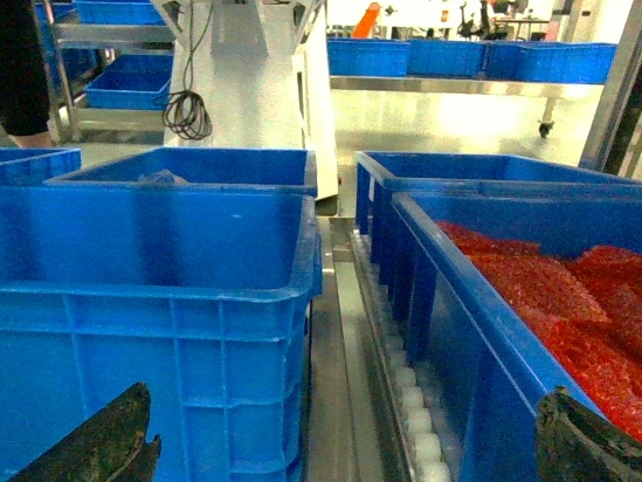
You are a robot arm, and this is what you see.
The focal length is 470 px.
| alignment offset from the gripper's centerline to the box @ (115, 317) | 5 inches left; 3 inches down. |
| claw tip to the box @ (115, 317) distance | 8 inches. |
